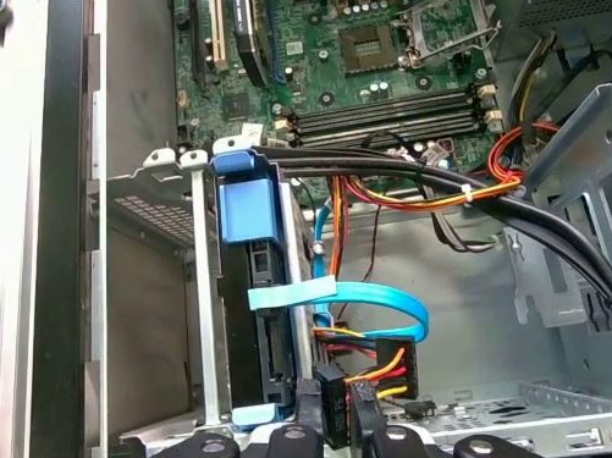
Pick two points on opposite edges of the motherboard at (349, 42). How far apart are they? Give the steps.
Physical size: about 25.4 cm
Edge pixels: (176, 42), (489, 42)
Size in the image = 489 - 176 = 313 px
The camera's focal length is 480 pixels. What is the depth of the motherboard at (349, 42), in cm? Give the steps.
Depth = focal length * physical size / size in the image = 480 * 25.4 / 313 = 39.0 cm
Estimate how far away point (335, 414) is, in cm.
16.6
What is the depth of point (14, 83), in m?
0.440
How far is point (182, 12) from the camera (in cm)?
41.3
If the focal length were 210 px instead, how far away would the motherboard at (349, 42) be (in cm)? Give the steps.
Depth = focal length * physical size / size in the image = 210 * 25.4 / 313 = 17.0 cm
